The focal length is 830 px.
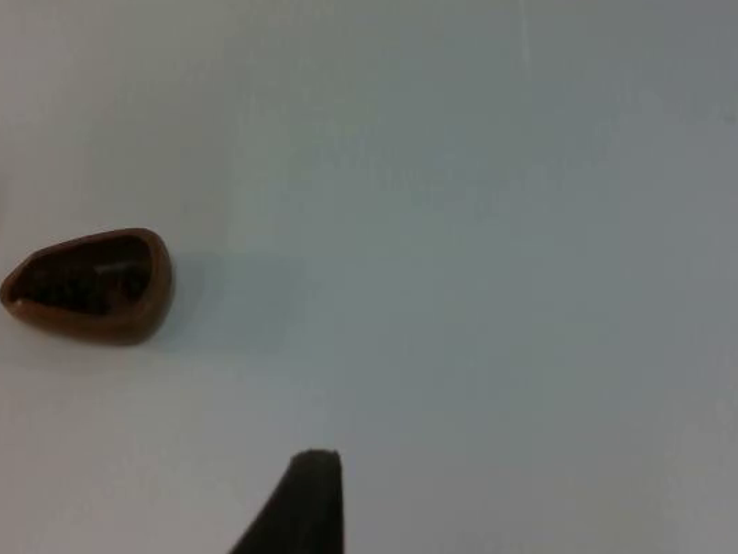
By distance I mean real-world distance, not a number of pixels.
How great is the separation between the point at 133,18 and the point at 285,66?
0.142 m

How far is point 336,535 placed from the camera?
0.343ft

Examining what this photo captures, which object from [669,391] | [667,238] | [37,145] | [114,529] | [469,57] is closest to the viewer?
[114,529]

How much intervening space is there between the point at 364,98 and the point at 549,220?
172 millimetres

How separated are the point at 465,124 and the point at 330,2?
7.35 inches

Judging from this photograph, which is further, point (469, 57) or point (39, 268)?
point (469, 57)

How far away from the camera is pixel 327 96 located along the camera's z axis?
0.614 m

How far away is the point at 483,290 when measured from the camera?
0.491 metres

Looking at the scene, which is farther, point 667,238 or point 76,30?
point 76,30

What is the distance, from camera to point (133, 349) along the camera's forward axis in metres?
0.471

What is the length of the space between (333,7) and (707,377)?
42.1 centimetres

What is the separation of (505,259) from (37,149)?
329 millimetres

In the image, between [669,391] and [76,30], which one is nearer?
[669,391]

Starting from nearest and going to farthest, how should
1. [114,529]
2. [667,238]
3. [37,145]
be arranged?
[114,529], [667,238], [37,145]

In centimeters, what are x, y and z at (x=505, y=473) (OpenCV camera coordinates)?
(6.7, 9.8, 41.5)

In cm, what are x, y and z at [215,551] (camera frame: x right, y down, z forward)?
(-7.2, 12.9, 39.4)

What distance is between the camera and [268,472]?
0.420 meters

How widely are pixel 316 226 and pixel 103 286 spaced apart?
133 mm

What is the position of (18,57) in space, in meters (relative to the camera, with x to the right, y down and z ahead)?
(-0.269, -0.169, 0.652)

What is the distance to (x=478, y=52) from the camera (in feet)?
2.113

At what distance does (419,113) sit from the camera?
0.598m

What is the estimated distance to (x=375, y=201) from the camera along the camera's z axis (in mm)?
542

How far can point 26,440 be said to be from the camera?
0.436 meters
